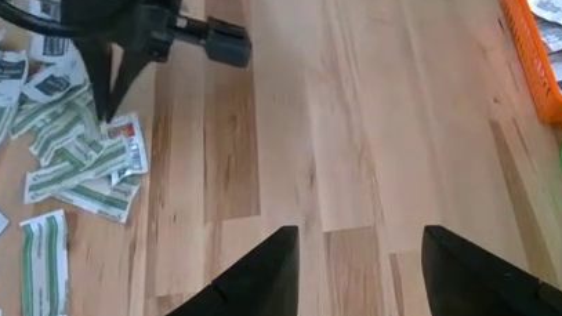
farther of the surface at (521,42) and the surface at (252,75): The surface at (252,75)
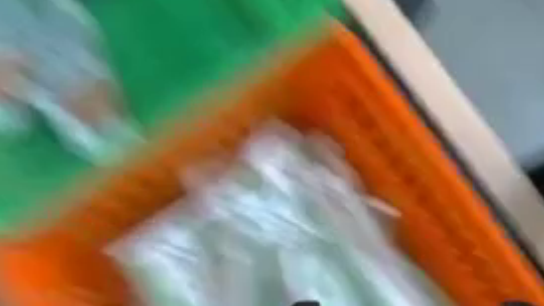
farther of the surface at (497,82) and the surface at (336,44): The surface at (497,82)
